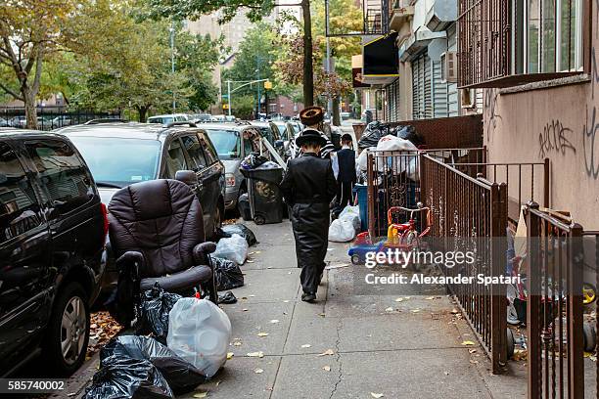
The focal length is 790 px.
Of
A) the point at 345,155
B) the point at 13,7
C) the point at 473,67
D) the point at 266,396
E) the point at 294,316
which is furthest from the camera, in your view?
the point at 13,7

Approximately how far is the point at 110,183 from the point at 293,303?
2813 millimetres

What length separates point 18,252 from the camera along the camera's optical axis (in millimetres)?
5074

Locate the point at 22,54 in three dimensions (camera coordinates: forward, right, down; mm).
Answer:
(31844, -11241, -5888)

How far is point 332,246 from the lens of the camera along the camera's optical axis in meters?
11.0

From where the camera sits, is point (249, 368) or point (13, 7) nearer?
point (249, 368)

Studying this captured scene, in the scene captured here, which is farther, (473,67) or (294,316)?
(473,67)

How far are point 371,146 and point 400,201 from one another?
449cm

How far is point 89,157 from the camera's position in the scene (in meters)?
9.72

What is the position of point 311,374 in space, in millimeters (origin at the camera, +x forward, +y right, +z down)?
(5691, 89, 1265)

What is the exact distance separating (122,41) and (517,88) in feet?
77.9

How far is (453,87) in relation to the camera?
18.1 m

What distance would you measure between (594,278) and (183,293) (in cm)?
418

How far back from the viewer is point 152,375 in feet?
16.3

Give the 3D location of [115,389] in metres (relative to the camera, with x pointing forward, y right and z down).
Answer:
(4.78, -1.12, 1.16)

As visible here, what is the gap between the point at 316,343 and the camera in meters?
6.43

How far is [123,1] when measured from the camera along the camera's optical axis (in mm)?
31266

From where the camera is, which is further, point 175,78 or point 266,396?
point 175,78

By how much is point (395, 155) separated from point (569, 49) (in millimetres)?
3007

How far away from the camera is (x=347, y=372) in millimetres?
5680

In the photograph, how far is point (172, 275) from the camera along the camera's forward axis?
23.4ft

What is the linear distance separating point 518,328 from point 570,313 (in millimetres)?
3100

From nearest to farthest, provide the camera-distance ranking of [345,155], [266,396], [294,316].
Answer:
[266,396], [294,316], [345,155]
